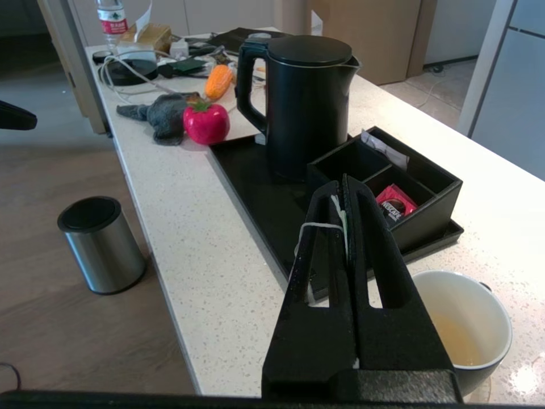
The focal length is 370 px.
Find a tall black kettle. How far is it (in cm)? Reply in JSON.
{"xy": [311, 64], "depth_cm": 47.9}
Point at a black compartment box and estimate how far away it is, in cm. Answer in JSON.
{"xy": [430, 185], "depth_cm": 46.4}
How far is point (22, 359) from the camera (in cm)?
124.6
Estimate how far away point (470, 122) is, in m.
1.854
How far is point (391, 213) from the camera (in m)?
0.457
